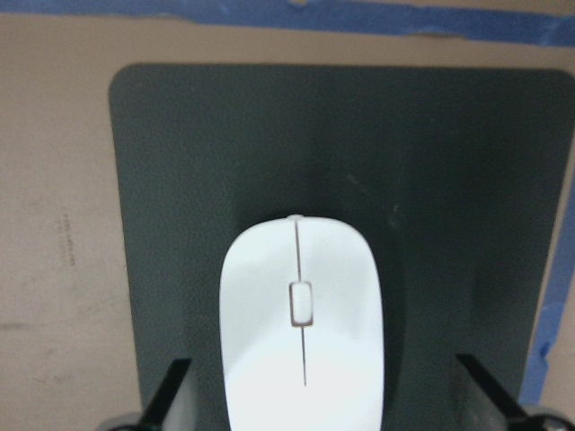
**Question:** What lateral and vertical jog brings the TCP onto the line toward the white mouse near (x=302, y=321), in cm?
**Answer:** left: 0.7 cm; up: 2.3 cm

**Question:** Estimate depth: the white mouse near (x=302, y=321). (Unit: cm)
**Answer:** 14.5 cm

